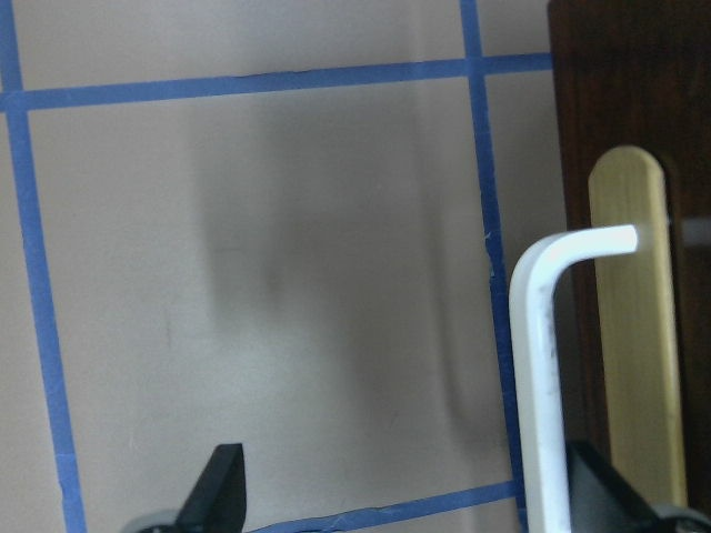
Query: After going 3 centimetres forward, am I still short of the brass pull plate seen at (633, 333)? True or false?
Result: false
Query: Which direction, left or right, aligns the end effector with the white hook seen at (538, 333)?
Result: right
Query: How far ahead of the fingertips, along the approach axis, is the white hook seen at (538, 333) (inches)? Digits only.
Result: 0.3
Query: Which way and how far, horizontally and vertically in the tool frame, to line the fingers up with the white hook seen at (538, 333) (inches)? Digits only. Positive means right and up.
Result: +1.8, +1.4
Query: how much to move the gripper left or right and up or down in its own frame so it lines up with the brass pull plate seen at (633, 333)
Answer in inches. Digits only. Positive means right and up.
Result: +3.1, +1.3
